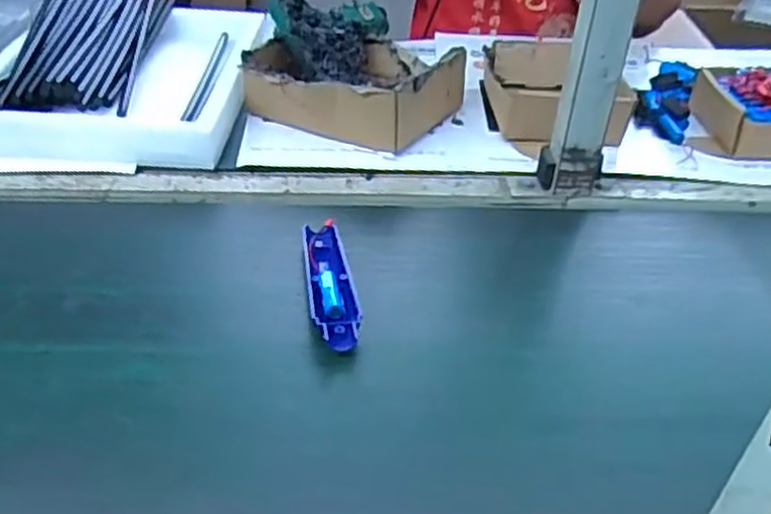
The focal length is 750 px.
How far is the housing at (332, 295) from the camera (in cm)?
65.3
